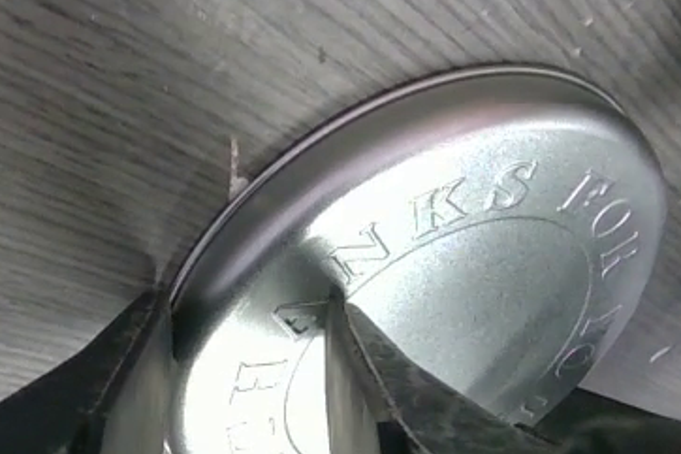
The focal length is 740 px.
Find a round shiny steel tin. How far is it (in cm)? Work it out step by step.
Position in the image: (476, 206)
Edge pixels: (177, 392), (658, 163)
Span in pixels = √((658 - 177)² + (392 - 163)²) = 533 px
True span ≈ 11.6 cm
Distance from the camera = focal length · true span / span in pixels = 740 · 11.6 / 533 = 16.1 cm
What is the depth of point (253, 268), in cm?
13.7
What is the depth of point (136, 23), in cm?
11.3
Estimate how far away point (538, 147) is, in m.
0.14
